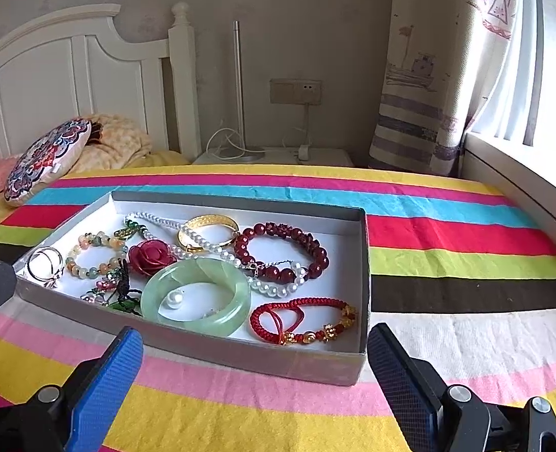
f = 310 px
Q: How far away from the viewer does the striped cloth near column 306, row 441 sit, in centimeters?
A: 13.4
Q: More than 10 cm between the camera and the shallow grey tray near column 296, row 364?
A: Yes
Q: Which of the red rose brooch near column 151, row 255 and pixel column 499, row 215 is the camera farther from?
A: pixel column 499, row 215
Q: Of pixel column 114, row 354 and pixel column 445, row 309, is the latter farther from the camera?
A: Yes
